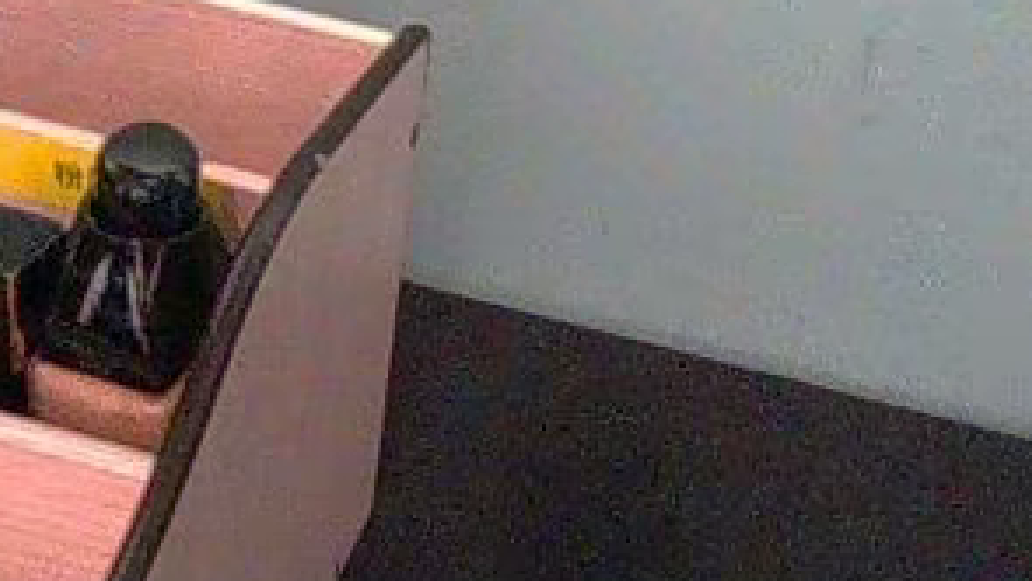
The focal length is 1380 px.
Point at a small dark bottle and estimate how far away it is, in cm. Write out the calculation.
Location: (148, 253)
Edges: (101, 375), (188, 143)
Size in the image = √((188 − 101)² + (375 − 143)²) = 248 px
Real size ≈ 4.2 cm
Distance = focal length × real size ÷ size in the image = 1380 × 4.2 ÷ 248 = 23.4 cm
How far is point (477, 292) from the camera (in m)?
0.475
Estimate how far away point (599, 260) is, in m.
0.457
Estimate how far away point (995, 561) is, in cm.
39.9
